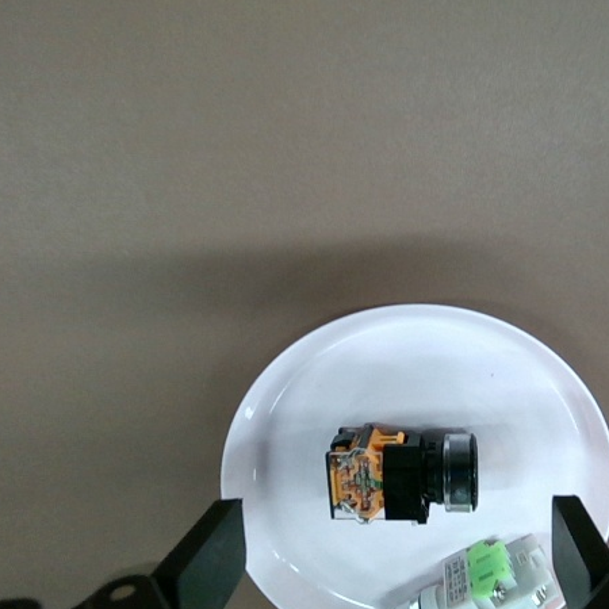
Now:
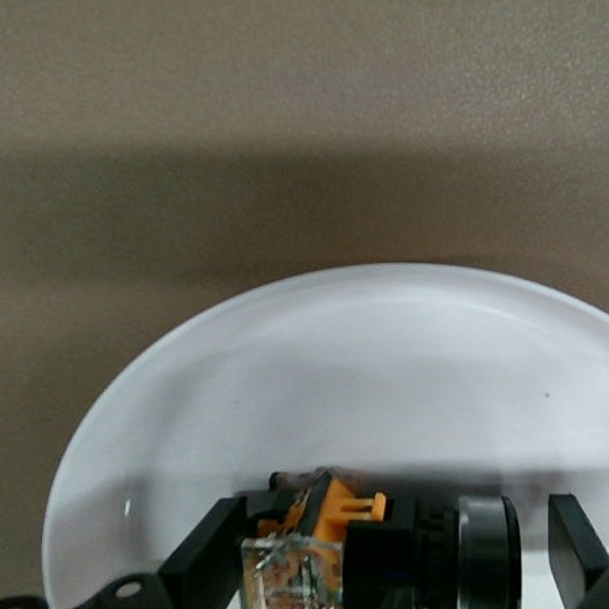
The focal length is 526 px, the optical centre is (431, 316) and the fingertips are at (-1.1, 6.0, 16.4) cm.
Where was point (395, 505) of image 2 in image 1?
[409, 438]
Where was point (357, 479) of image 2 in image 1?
[387, 427]
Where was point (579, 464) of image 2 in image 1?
[512, 414]
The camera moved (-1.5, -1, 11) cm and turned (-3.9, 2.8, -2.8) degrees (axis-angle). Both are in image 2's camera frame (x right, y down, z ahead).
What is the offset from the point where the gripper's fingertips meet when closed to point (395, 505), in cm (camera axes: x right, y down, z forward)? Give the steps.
Same point in image 1: (409, 438)
Lens distortion: small
Without the rotation = (409, 438) rotated by (3.9, -2.8, 2.8) degrees = (379, 399)
Parallax in y = 399 - 505 = -106 px
Pixels from centre = 399 - 316 = 83 px
Depth = (focal length * move down - pixels from centre * move ahead) / parallax = (526 * (-1) - 83 * 11) / (-106) = (-526 - 913) / (-106) = -1439 / (-106) = 13.6 cm
Right of the camera = (x - centre x) * depth / focal length = (395 - 431) * 13.6 / 526 = -0.9 cm
Down from the camera = (y - centre y) * depth / focal length = (505 - 316) * 13.6 / 526 = 4.9 cm
Offset = (right, down, depth) - fingertips = (-0.9, 4.9, 13.6) - (-1.1, 6.0, 16.4) = (0.2, -1.1, -2.8) cm
Would closing now pinch that exact spot? maybe
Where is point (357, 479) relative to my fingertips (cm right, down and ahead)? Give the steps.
Same point in image 1: (387, 427)
Lens distortion: small
Without the rotation = (387, 427) rotated by (3.9, -2.8, 2.8) degrees = (357, 388)
Parallax in y = 388 - 479 = -91 px
Pixels from centre = 388 - 316 = 72 px
Depth = (focal length * move down - pixels from centre * move ahead) / parallax = (526 * (-1) - 72 * 11) / (-91) = (-526 - 792) / (-91) = -1318 / (-91) = 14.5 cm
Right of the camera = (x - centre x) * depth / focal length = (357 - 431) * 14.5 / 526 = -2.0 cm
Down from the camera = (y - centre y) * depth / focal length = (479 - 316) * 14.5 / 526 = 4.5 cm
Offset = (right, down, depth) - fingertips = (-2.0, 4.5, 14.5) - (-1.1, 6.0, 16.4) = (-0.9, -1.5, -1.9) cm
Would closing now pinch that exact spot? maybe
